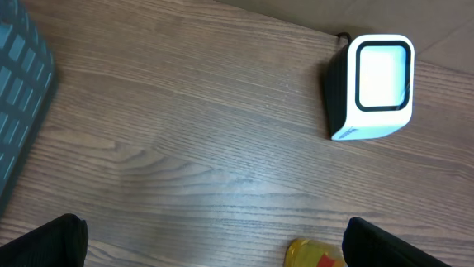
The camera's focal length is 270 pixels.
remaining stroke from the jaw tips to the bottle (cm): 11.7
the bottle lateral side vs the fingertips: right
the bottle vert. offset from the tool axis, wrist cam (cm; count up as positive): -16.9
